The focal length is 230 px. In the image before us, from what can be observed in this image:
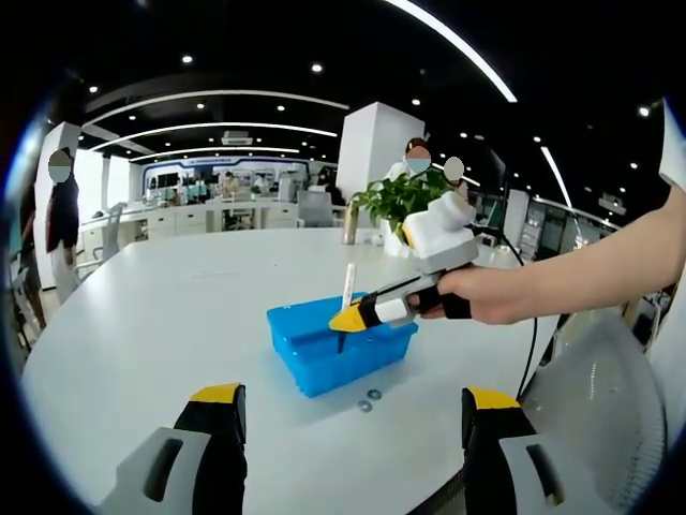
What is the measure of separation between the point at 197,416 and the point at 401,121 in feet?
11.35

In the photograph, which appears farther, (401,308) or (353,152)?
(353,152)

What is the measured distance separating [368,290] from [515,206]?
593.1 cm

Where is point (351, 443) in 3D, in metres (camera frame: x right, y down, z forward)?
(-0.005, 0.153, 0.172)

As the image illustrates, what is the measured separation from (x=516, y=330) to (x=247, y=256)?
2.410 feet

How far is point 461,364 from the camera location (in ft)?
0.97

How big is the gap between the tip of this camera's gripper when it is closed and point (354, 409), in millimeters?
126

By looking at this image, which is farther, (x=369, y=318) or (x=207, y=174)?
(x=207, y=174)

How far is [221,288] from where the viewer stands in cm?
42.5

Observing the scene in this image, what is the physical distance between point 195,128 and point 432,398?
18.028ft

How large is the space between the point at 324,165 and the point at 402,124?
2.65 m

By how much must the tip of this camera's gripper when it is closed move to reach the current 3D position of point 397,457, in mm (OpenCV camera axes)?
(34, 105, 44)

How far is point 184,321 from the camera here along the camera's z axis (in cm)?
29.4

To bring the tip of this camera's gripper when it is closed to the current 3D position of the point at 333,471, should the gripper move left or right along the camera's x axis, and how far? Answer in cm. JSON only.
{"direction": "left", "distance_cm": 2.2}

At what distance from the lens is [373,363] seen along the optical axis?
260 millimetres

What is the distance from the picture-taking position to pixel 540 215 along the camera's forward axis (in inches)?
160.22

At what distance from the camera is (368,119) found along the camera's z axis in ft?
8.37

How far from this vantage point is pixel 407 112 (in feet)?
8.66

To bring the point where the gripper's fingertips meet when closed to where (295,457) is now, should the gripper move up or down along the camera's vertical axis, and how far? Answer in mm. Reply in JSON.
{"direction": "down", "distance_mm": 98}

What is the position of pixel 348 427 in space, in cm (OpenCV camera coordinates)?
(-0.7, 14.6, 19.0)

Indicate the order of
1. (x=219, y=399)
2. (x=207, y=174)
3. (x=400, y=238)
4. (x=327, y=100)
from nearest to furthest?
(x=219, y=399) < (x=400, y=238) < (x=327, y=100) < (x=207, y=174)

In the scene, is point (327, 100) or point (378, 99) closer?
point (378, 99)

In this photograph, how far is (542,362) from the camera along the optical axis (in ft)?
0.94

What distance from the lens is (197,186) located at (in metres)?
3.58

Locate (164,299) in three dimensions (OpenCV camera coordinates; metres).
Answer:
(-0.386, 0.040, 0.334)

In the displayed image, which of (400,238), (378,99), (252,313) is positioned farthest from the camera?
(378,99)

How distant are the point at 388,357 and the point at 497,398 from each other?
0.20m
